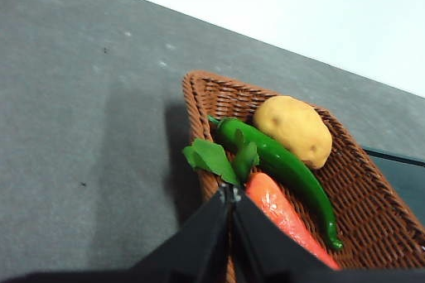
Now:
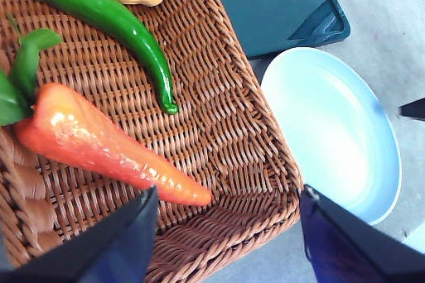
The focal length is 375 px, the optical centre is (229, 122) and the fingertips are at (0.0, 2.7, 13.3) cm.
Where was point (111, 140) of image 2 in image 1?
[298, 229]
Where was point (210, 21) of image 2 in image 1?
[368, 178]
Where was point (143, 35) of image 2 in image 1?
[312, 179]
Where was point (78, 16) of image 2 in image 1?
[261, 164]
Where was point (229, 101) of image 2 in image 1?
[395, 244]
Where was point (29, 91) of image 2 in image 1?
[244, 175]
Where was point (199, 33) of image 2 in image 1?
[357, 189]
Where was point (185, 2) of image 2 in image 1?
[342, 168]
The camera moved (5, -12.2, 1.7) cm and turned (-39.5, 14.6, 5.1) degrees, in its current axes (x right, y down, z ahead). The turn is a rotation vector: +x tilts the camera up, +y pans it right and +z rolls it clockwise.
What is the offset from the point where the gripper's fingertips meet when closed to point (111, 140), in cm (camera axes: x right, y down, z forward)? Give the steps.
Match in image 1: (298, 229)
Lens distortion: small
Corrected for the turn = (298, 229) rotated by (39.5, -14.6, -5.1) degrees = (196, -45)
Shift in y = -45 - 140 = -185 px
Pixels from centre = -45 - 122 = -167 px
Depth = (focal length * move down - pixels from centre * move ahead) / shift = (375 * (-12.2) - (-167) * 1.7) / (-185) = (-4575 - (-283.9)) / (-185) = -4291.1 / (-185) = 23.2 cm
Right of the camera = (x - centre x) * depth / focal length = (111 - 229) * 23.2 / 375 = -7.3 cm
Down from the camera = (y - centre y) * depth / focal length = (140 - 122) * 23.2 / 375 = 1.1 cm
Offset = (right, down, depth) - fingertips = (-7.3, 1.1, 23.2) - (0.0, 2.7, 13.3) = (-7.3, -1.6, 9.9) cm
Between the fingers? no
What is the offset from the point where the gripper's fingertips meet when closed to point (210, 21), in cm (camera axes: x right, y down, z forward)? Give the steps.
Match in image 1: (368, 178)
Lens distortion: small
Corrected for the turn = (368, 178) rotated by (39.5, -14.6, -5.1) degrees = (268, -110)
Shift in y = -110 - 21 = -131 px
Pixels from centre = -110 - 122 = -232 px
Depth = (focal length * move down - pixels from centre * move ahead) / shift = (375 * (-12.2) - (-232) * 1.7) / (-131) = (-4575 - (-394.4)) / (-131) = -4180.6 / (-131) = 31.9 cm
Right of the camera = (x - centre x) * depth / focal length = (210 - 229) * 31.9 / 375 = -1.6 cm
Down from the camera = (y - centre y) * depth / focal length = (21 - 122) * 31.9 / 375 = -8.6 cm
Offset = (right, down, depth) - fingertips = (-1.6, -8.6, 31.9) - (0.0, 2.7, 13.3) = (-1.6, -11.3, 18.6) cm
Between the fingers? no
